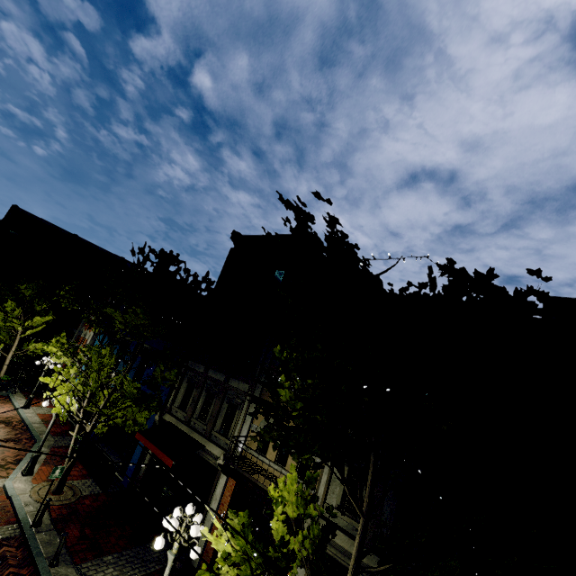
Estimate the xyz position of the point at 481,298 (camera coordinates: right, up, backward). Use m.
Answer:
(3.88, -0.21, -5.79)

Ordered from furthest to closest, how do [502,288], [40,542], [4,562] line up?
[40,542] > [4,562] > [502,288]

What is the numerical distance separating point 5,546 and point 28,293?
1684 centimetres

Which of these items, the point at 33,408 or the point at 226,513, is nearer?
the point at 226,513

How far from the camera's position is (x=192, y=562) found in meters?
10.8

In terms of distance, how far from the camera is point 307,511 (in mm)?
7090

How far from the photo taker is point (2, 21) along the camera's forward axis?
79.7 meters

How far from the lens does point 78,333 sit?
24.8 m

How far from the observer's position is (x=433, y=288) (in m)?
6.59

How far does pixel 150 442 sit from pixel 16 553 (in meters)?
4.58

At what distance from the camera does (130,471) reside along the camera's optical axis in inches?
563

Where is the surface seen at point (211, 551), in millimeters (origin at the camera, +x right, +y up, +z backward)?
(-2860, -9783, -10703)

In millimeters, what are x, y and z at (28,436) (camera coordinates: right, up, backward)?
(-14397, -8259, -15969)

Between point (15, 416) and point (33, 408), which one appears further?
point (33, 408)

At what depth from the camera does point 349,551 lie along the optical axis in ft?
27.0

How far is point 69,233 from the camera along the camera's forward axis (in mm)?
29484

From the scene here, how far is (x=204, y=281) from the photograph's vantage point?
16.2m

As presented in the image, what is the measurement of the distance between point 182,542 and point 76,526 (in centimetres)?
667

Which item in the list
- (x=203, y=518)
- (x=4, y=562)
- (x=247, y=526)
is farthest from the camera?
(x=203, y=518)

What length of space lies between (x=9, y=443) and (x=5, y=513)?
607cm

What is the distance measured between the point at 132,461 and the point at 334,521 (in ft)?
35.5

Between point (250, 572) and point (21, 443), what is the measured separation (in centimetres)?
1709

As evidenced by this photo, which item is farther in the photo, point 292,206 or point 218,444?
point 218,444
